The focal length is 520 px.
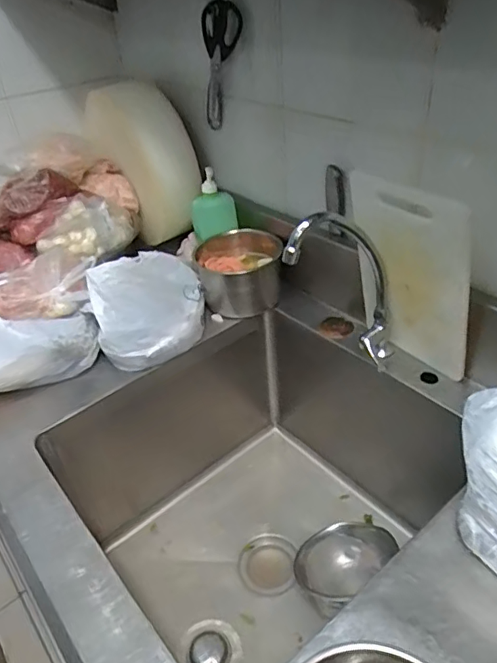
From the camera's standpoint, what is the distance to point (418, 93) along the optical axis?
0.733 m

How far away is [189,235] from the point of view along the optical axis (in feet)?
4.056

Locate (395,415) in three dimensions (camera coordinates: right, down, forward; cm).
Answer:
(30.3, 17.4, 107.1)

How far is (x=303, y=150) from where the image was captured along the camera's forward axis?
103.8 centimetres

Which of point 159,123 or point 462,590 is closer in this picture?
point 462,590

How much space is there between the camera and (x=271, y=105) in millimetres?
988

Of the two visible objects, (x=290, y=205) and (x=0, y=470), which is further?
(x=290, y=205)

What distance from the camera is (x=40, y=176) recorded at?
1.029 metres

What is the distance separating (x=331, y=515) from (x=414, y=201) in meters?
0.657

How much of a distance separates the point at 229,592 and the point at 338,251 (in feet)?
2.274

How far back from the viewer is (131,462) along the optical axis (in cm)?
100.3

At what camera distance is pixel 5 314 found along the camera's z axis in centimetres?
88.0

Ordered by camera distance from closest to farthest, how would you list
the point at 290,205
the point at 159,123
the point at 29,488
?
the point at 29,488
the point at 290,205
the point at 159,123

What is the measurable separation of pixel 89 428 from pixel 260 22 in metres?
0.746

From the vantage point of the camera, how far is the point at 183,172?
1.441 m

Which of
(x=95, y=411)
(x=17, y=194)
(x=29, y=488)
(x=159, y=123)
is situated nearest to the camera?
(x=29, y=488)

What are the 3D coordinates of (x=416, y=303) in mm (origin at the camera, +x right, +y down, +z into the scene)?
(259, -43, 804)

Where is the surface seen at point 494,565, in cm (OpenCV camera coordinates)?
(27.9, 26.5, 58.9)

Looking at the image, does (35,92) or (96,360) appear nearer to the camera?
(96,360)

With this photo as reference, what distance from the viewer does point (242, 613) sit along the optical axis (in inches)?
36.38

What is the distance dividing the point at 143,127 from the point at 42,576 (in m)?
1.048

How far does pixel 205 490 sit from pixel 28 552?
0.498 meters

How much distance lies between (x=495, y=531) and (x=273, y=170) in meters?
0.783
